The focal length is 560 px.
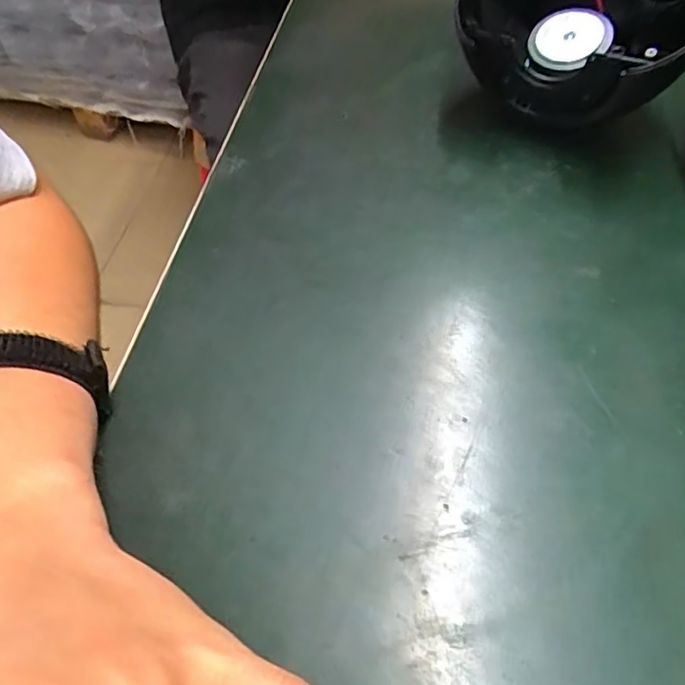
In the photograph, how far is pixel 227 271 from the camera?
292 mm

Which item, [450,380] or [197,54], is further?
[197,54]

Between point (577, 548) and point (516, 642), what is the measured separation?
0.039 metres

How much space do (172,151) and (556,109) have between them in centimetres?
152.5

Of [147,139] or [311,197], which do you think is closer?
[311,197]

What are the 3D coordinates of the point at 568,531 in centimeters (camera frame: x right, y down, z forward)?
(8.1, 6.8, 19.7)

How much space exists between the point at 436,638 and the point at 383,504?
0.157 ft

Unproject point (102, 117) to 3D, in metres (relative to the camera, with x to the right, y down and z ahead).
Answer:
(-0.682, -0.640, 1.616)

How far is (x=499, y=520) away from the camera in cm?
20.1

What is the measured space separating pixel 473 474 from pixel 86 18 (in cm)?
157.6

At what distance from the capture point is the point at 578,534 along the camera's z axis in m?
0.196

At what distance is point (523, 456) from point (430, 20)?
48.4 centimetres

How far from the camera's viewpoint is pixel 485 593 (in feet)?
0.615

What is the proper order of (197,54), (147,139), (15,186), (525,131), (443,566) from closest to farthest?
(443,566), (15,186), (525,131), (197,54), (147,139)

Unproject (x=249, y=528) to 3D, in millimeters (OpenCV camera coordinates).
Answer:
(-34, 68, 209)

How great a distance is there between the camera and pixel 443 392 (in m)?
0.234

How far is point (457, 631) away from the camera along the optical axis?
0.182 metres

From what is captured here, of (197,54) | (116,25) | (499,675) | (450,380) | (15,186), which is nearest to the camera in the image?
(499,675)

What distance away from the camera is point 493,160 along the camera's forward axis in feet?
1.059

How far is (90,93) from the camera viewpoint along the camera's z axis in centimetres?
148.9

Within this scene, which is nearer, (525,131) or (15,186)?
(15,186)

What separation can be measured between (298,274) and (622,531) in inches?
7.43

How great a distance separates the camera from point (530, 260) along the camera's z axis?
27.8 cm
